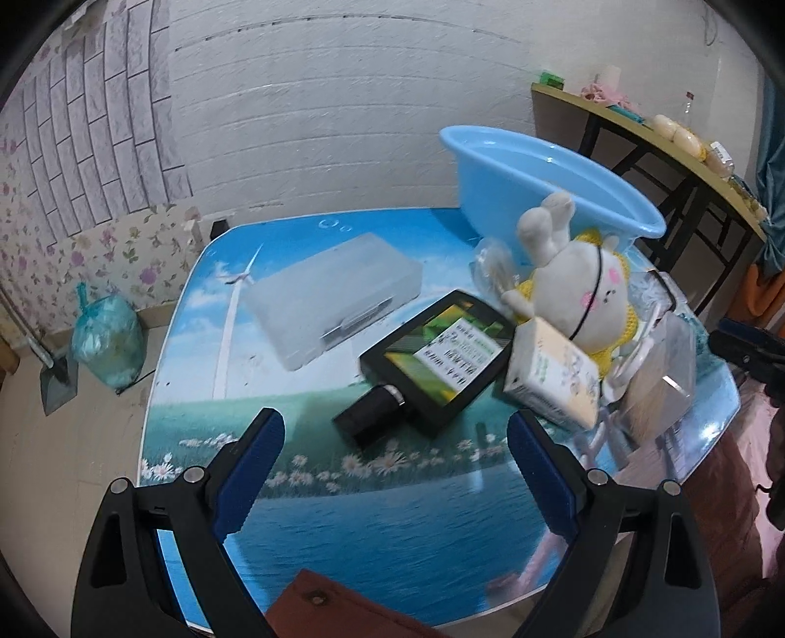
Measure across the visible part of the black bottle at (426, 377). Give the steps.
Physical size ~ 5.8 cm
Edges: (387, 335), (459, 412)
Apparent size = sqrt((459 - 387)**2 + (412 - 335)**2) = 105 px
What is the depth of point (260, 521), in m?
0.117
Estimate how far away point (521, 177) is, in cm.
17.7
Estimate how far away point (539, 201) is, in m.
0.183
